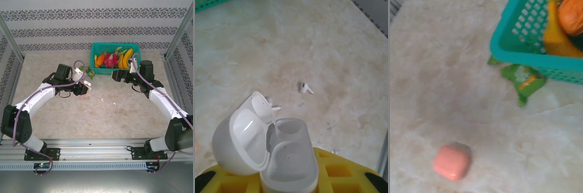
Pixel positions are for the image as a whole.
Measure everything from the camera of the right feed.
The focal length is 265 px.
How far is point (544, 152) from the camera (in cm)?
33.1
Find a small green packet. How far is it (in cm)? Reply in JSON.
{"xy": [525, 78], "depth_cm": 37.6}
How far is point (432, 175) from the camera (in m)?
0.42
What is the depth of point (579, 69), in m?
0.24
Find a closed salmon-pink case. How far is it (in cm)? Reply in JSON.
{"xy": [452, 162], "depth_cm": 37.9}
